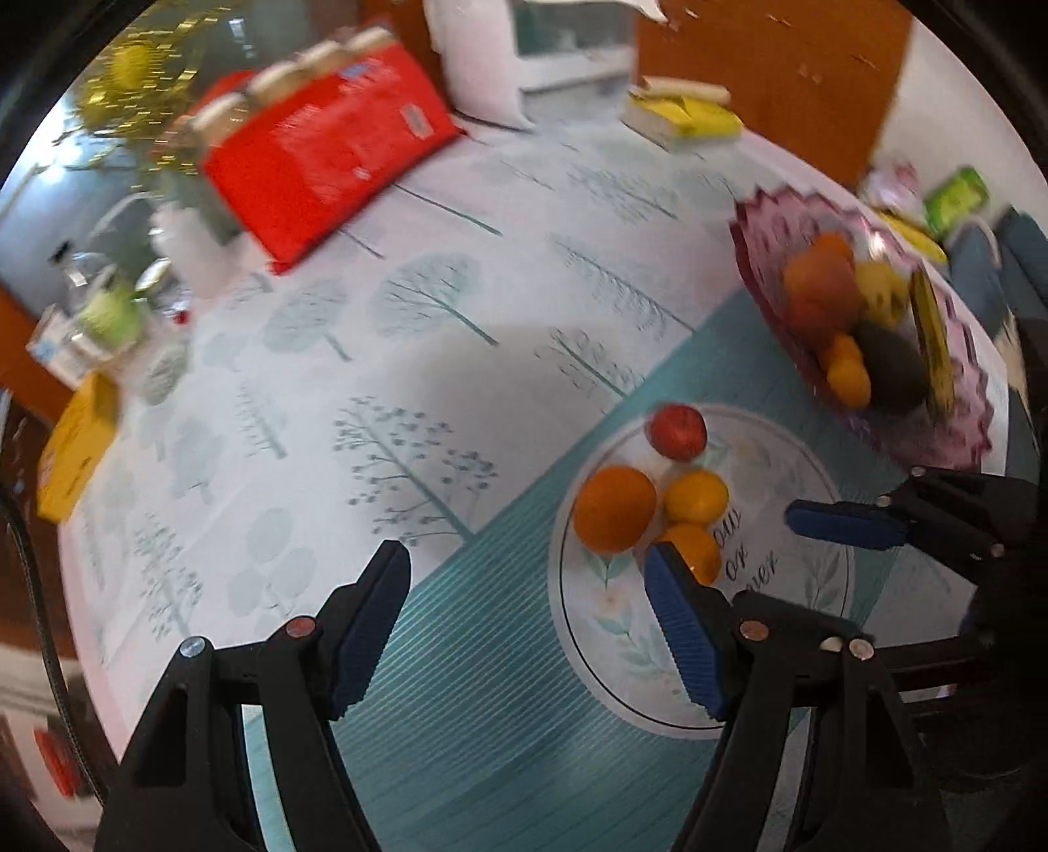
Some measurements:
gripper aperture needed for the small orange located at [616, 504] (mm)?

38 millimetres or so.

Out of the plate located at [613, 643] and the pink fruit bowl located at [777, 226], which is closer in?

The plate, it seems.

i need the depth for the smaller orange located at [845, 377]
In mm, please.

Somewhere near 191 millimetres.

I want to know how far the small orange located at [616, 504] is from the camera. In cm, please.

It's roughly 18.3 centimetres from the lens.

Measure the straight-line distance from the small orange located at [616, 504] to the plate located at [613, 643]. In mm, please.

79 millimetres

